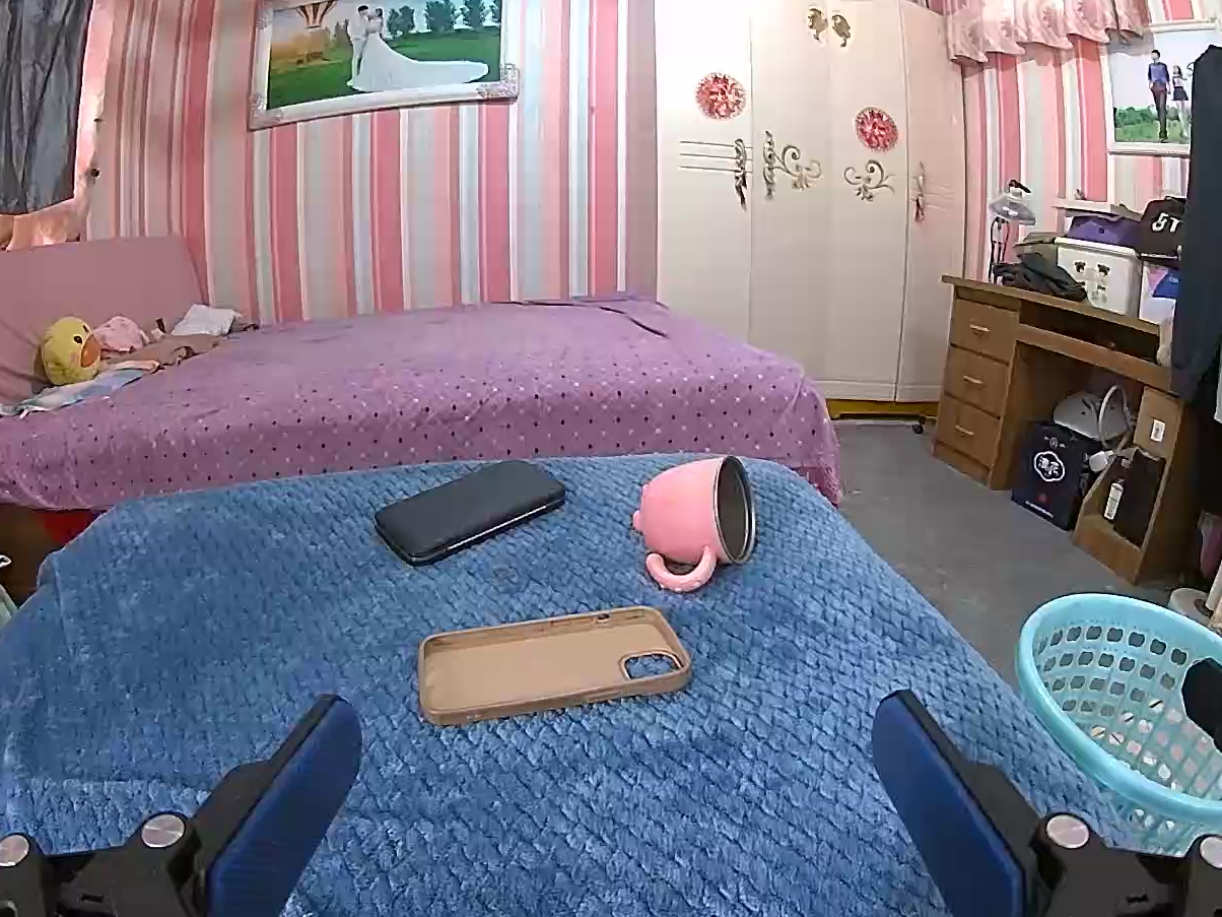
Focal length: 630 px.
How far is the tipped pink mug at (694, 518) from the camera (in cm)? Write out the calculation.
Actual size: about 8.2 cm
Edge pixels: (679, 465), (712, 576)
Size in the image = sqrt((712 - 679)^2 + (576 - 465)^2) = 116 px
Depth = focal length * actual size / size in the image = 630 * 8.2 / 116 = 44.5 cm
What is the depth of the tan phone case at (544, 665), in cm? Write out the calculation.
Actual size: about 15.3 cm
Edge pixels: (418, 683), (682, 646)
Size in the image = sqrt((682 - 418)^2 + (683 - 646)^2) = 267 px
Depth = focal length * actual size / size in the image = 630 * 15.3 / 267 = 36.1 cm
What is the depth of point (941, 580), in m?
1.421
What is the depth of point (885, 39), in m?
2.050
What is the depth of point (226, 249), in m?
2.475
